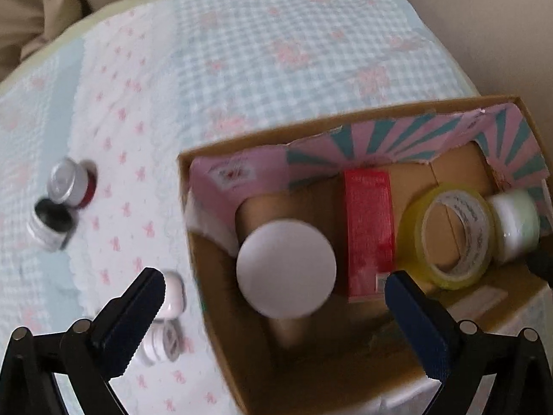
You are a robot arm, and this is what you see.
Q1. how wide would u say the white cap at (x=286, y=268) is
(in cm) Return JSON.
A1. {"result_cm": 6.7}

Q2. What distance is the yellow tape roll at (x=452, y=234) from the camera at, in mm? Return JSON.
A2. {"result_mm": 223}

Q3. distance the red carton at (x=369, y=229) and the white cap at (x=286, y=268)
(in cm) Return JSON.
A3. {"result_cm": 7.1}

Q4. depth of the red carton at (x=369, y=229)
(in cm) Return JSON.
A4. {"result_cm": 18.9}

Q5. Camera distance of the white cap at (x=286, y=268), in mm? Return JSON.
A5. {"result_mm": 168}

